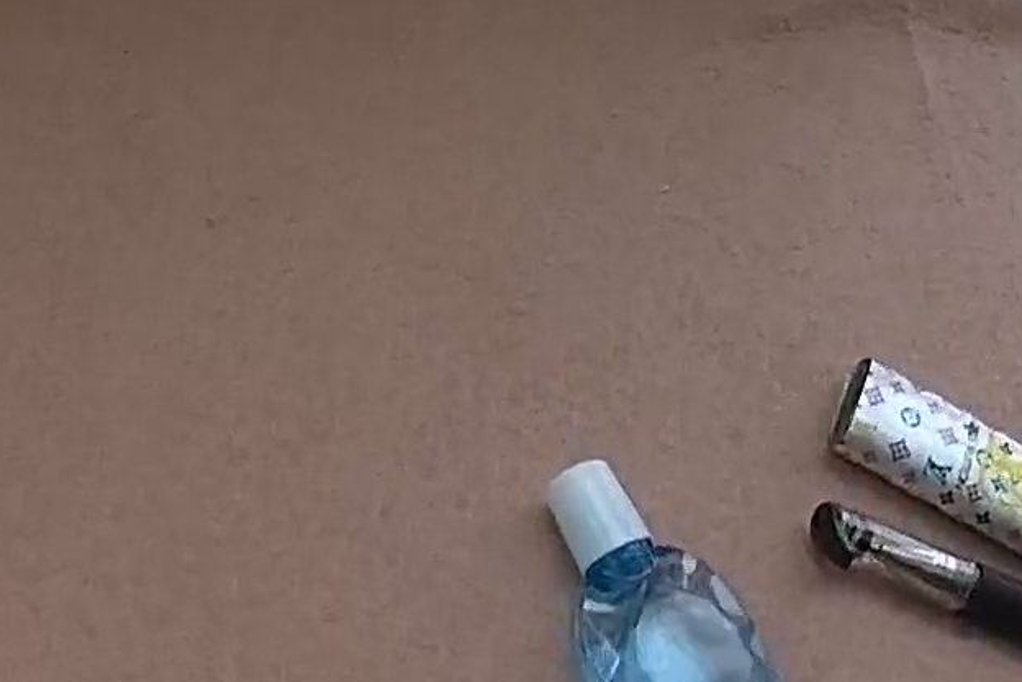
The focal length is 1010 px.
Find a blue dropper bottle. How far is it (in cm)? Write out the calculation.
Pixel: (677, 674)
Edges: (574, 654), (716, 572)
Apparent size = sqrt((716 - 574)^2 + (654 - 572)^2) = 164 px
Physical size ≈ 2.7 cm
Depth = focal length * physical size / apparent size = 1010 * 2.7 / 164 = 16.6 cm
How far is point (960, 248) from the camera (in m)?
0.238
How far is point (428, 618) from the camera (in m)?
0.170
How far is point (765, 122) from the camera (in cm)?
23.7
